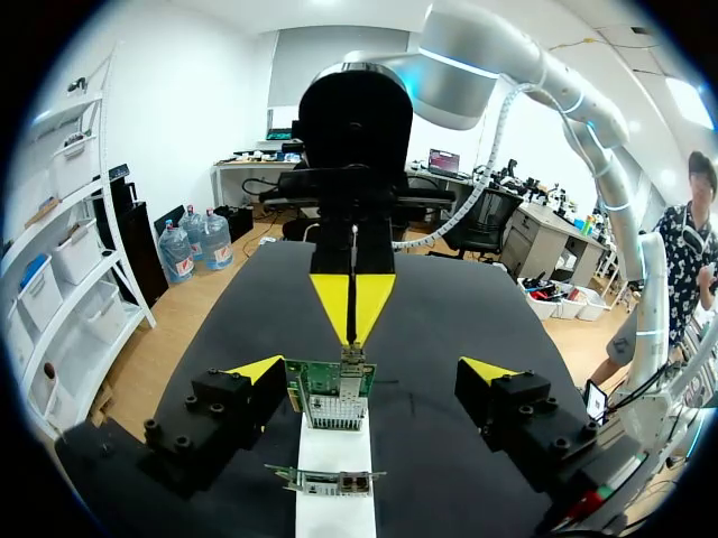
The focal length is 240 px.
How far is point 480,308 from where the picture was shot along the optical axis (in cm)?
45.7

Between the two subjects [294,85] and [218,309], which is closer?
[218,309]

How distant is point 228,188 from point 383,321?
9.762 ft

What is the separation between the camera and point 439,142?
8.167 ft

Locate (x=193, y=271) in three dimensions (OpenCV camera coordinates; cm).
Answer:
(-148.4, -1.9, 158.1)

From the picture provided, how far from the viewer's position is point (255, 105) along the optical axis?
230.9 centimetres

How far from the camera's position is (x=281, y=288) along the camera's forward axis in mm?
440

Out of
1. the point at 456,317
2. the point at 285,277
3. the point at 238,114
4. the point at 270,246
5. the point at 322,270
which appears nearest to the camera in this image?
the point at 322,270

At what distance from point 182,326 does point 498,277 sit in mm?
1671

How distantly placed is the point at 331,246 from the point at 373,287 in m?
0.04

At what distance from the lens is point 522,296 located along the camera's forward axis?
508 millimetres

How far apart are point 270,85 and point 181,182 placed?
182.0 cm

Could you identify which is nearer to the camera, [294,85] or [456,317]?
[456,317]

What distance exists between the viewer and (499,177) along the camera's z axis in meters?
1.77

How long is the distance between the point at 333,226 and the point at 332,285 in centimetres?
4.3

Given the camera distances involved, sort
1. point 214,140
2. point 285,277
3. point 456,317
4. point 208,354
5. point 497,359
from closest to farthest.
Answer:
point 208,354
point 497,359
point 456,317
point 285,277
point 214,140

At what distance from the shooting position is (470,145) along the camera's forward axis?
2437 mm

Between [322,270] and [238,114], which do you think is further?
[238,114]

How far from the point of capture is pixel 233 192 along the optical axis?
2604 mm

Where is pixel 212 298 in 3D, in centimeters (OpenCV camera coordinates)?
(-110.7, 17.3, 138.8)

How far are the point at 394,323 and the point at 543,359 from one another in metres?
0.31

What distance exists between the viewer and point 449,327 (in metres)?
0.40

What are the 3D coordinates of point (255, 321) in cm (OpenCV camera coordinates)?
(-19.4, 8.0, 36.1)
